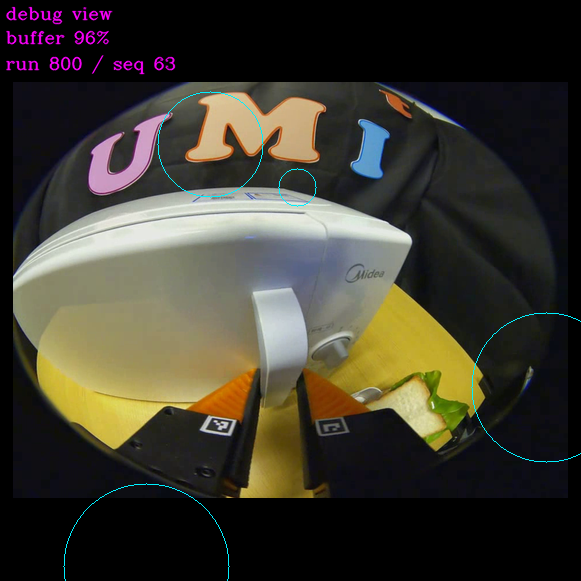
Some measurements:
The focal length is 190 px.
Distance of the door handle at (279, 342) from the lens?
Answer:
Approximately 7.9 cm
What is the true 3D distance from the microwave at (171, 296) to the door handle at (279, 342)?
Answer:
Approximately 5.7 cm
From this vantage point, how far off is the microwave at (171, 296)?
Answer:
Approximately 7.6 cm
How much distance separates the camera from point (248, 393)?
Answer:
Approximately 9.7 cm
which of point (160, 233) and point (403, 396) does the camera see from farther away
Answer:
Point (403, 396)
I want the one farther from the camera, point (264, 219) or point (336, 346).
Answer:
Point (336, 346)
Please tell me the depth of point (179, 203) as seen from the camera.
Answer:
Approximately 9.4 cm
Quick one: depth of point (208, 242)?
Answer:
Approximately 6.6 cm
